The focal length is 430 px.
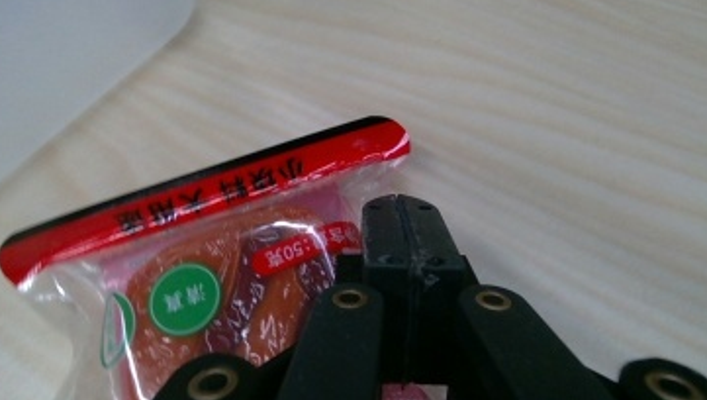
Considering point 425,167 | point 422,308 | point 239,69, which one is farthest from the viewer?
point 239,69

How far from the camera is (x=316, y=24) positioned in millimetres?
175

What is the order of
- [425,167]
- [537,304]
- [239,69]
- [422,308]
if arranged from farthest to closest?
[239,69] → [425,167] → [537,304] → [422,308]

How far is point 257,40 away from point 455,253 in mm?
132

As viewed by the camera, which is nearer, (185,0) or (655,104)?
(655,104)

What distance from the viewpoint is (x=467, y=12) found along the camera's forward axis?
6.95 inches

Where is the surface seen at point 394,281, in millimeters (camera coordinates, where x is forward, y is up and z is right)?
(76, -14, 7)

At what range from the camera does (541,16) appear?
175 millimetres

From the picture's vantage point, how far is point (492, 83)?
0.523ft

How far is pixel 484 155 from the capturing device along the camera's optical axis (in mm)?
146

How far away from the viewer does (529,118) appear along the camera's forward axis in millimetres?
152

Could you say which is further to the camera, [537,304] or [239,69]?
[239,69]

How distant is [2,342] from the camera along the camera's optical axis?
0.122 metres

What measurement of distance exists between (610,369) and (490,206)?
5.5 centimetres

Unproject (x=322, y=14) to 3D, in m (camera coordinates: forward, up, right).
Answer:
(0.178, 0.078, -0.013)

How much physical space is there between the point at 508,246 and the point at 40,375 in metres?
0.139

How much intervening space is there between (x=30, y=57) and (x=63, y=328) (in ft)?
0.336

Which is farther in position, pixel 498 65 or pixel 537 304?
pixel 498 65

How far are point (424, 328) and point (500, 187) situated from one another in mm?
78

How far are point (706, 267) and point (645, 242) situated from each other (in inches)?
0.69

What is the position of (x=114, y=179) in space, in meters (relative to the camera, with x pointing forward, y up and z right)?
(0.145, 0.007, -0.082)

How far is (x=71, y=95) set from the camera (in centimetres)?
15.9

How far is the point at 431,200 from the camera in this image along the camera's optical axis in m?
0.138
